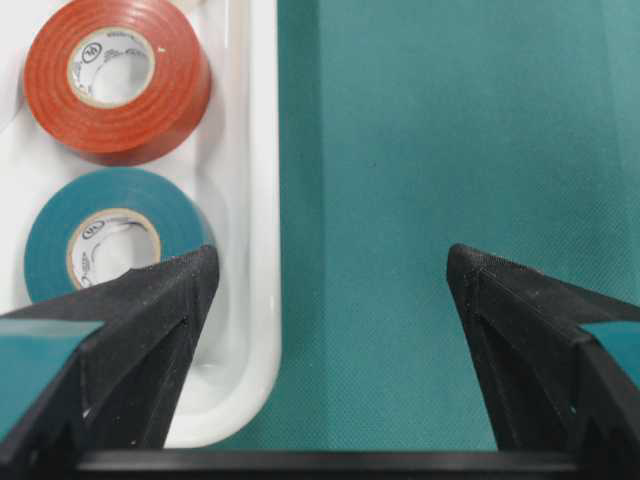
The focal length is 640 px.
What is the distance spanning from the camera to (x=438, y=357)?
24.4 cm

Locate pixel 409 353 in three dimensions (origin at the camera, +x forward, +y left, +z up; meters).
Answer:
(0.245, -0.038, -0.045)

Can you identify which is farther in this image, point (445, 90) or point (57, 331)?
point (445, 90)

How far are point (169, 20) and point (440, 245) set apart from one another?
144mm

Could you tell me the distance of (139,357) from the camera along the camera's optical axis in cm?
11.4

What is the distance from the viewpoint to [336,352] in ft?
0.812

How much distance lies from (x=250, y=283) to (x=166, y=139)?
7.9 centimetres

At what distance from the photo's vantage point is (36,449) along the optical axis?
0.085 metres

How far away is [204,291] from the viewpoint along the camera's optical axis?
15.4cm

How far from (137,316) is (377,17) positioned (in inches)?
8.21

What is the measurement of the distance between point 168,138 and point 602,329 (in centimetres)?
19.8

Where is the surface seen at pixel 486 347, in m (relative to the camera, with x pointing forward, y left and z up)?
(0.139, -0.039, -0.024)

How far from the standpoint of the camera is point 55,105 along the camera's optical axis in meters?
0.257

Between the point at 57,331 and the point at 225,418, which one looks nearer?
the point at 57,331

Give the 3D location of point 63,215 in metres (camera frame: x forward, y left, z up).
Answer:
(0.249, 0.096, 0.008)

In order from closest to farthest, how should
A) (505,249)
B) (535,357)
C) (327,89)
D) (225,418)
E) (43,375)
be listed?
1. (43,375)
2. (535,357)
3. (225,418)
4. (505,249)
5. (327,89)

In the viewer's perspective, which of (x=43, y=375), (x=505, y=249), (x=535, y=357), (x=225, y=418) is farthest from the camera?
(x=505, y=249)

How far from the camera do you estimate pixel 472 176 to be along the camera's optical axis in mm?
259

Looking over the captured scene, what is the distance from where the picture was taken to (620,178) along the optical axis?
254 millimetres

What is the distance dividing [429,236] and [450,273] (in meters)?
0.094

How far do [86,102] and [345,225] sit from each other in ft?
0.381

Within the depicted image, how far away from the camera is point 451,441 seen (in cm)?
23.6
